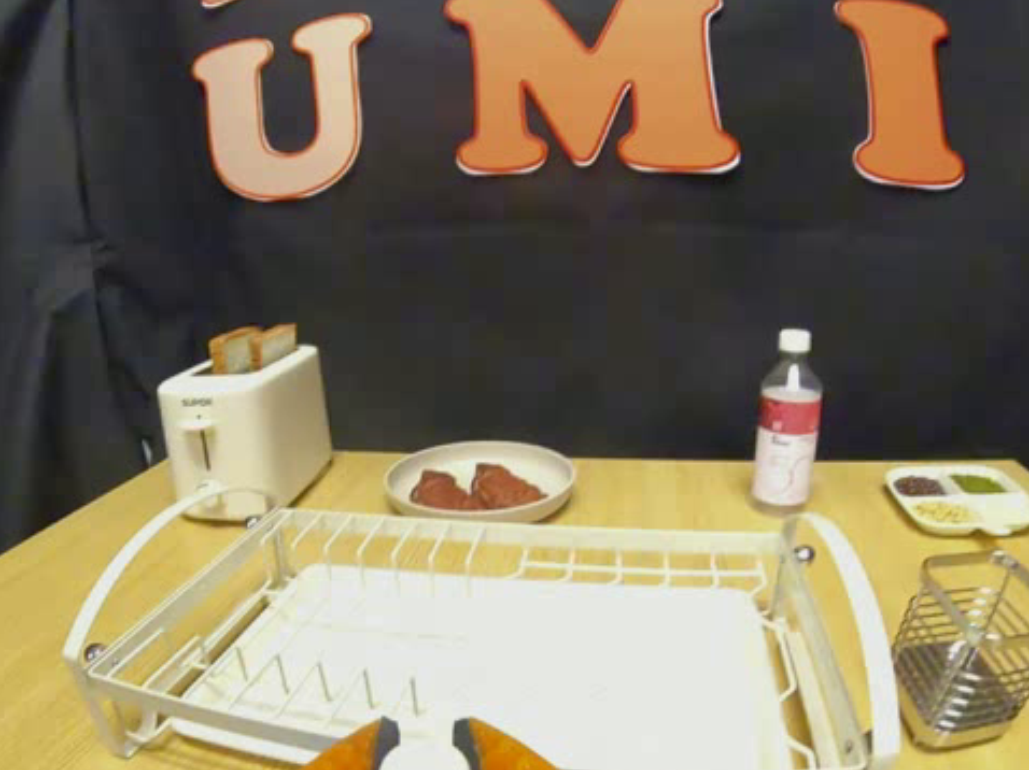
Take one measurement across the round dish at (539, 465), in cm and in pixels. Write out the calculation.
Real size: about 19.1 cm
Edge pixels: (386, 481), (573, 481)
Size in pixels = 573 - 386 = 187 px
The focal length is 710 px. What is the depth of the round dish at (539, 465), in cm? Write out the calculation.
Distance = focal length * real size / size in pixels = 710 * 19.1 / 187 = 72.5 cm
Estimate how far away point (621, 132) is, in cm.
72.4
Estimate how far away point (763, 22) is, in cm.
62.0
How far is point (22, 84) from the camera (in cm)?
77.7
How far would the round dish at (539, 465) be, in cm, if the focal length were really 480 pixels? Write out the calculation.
Distance = focal length * real size / size in pixels = 480 * 19.1 / 187 = 49.0 cm
